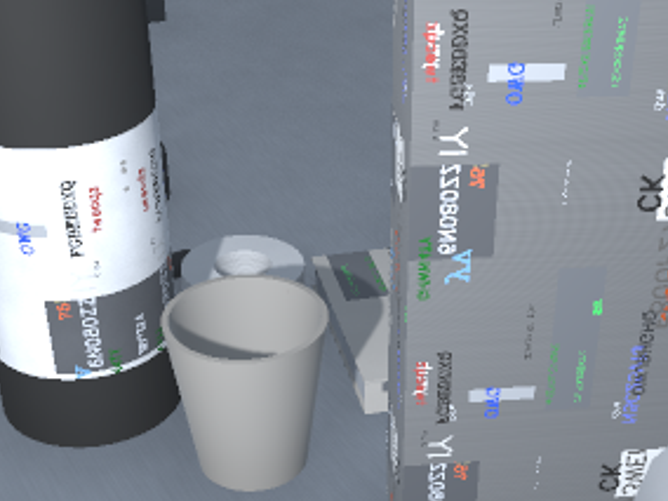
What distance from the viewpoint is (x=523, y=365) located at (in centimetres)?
49.5

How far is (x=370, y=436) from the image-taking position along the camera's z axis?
627mm

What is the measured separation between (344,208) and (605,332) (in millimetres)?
359

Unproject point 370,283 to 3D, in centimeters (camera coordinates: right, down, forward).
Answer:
(2.0, 1.8, 71.4)

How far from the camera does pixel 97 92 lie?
54.4 centimetres

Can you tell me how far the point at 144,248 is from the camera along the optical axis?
592 millimetres

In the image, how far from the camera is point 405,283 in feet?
1.570

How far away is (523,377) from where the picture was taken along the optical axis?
49.8cm

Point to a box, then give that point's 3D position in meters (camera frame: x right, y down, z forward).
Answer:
(645, 132), at (0.109, -0.041, 0.449)

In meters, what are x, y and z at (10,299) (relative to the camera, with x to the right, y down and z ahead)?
(-0.142, 0.023, 0.589)

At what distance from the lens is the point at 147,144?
0.576 metres

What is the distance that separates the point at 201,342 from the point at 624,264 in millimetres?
217

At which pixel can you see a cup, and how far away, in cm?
(248,398), 55.7 cm

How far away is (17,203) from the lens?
560mm
